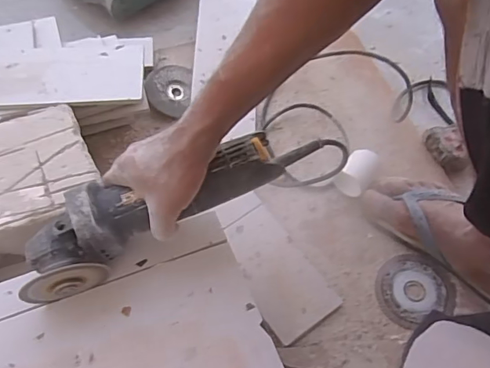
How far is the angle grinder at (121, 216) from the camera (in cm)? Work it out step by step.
Edges: (42, 304), (316, 140)
Real span ≈ 32.8 cm
Span in the image = √((316 - 42)² + (304 - 140)²) = 319 px
Focal length ≈ 460 px
Depth = focal length · real span / span in the image = 460 · 32.8 / 319 = 47.3 cm
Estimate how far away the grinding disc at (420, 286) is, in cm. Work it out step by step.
Edges: (375, 290), (456, 290)
Real span ≈ 10.9 cm
Span in the image = 456 - 375 = 81 px
Depth = focal length · real span / span in the image = 460 · 10.9 / 81 = 61.9 cm
